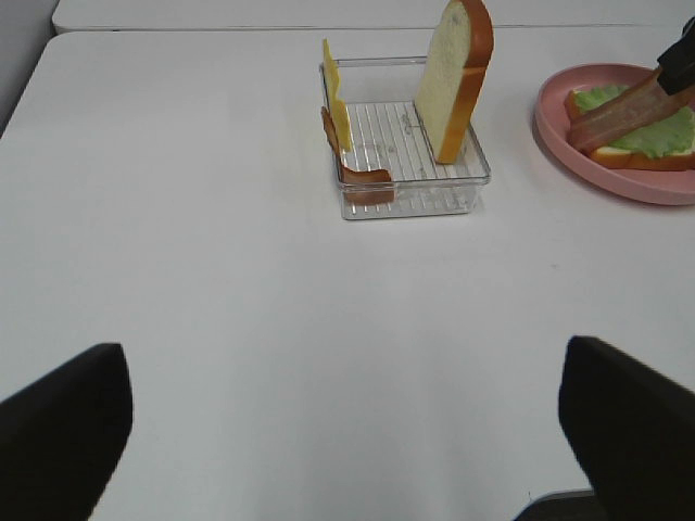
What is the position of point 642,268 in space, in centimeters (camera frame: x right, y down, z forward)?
(25.2, 2.7, 46.0)

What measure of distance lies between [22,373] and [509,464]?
0.334 m

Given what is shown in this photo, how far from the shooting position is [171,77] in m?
0.610

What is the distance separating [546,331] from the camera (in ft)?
1.360

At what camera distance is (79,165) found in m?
0.511

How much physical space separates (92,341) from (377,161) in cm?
30.0

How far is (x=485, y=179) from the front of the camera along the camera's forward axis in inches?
18.13

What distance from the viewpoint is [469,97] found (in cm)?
47.8

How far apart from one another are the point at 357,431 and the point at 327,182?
240 millimetres

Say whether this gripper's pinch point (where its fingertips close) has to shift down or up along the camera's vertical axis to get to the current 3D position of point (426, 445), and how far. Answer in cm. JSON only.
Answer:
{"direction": "down", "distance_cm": 10.5}

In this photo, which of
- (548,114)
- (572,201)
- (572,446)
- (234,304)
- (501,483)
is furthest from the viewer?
(548,114)

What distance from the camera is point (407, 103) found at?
0.599 metres

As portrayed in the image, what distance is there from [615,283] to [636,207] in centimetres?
10.2

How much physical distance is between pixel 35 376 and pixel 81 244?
0.118 metres

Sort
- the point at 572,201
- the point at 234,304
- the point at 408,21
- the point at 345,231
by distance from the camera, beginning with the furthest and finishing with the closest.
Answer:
the point at 408,21 > the point at 572,201 > the point at 345,231 > the point at 234,304

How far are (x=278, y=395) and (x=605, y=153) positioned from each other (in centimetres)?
38.4

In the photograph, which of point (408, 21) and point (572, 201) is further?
point (408, 21)

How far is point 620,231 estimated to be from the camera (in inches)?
19.17

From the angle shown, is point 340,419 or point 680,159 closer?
point 340,419

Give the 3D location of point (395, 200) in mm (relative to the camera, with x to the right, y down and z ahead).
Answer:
(45, -33, 476)

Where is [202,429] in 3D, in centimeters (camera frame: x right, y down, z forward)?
(-9.4, 12.6, 35.4)

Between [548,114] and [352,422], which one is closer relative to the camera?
[352,422]

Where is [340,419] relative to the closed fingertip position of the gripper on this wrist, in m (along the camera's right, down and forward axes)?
(-0.003, 0.091, 0.241)

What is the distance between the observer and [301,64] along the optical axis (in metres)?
0.641

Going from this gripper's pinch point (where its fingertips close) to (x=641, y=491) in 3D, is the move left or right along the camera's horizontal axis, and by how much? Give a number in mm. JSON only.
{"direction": "right", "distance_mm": 52}

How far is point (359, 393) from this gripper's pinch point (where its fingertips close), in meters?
0.265

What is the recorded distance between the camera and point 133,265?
43.8 cm
